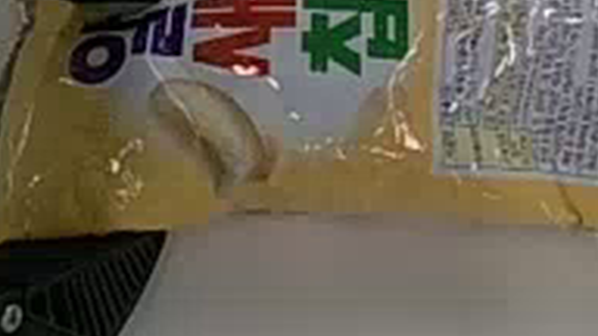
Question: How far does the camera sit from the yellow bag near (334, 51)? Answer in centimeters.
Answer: approximately 18.9 centimeters

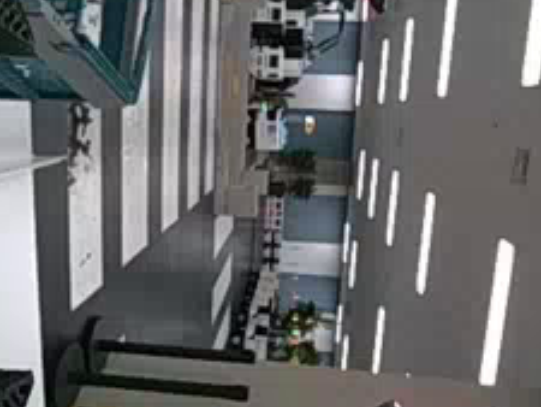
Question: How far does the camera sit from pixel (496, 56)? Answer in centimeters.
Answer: approximately 467.6 centimeters

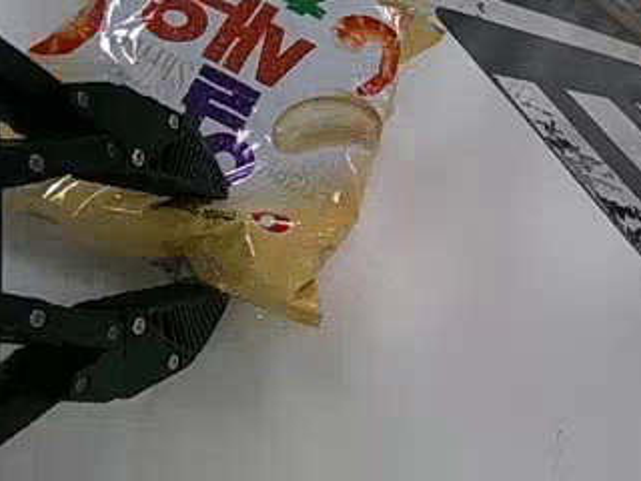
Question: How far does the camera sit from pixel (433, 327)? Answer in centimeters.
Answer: approximately 24.4 centimeters

